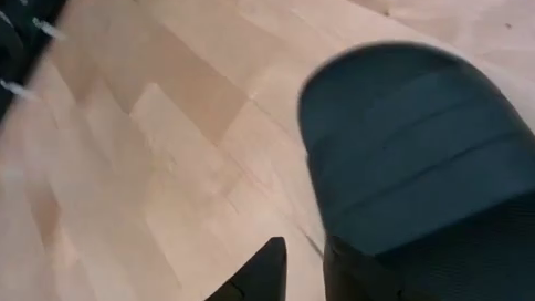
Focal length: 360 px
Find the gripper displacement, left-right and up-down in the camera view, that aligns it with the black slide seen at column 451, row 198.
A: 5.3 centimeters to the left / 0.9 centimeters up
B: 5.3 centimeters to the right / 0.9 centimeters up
B

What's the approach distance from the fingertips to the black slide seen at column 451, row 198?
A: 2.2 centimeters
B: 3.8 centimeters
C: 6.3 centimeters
A

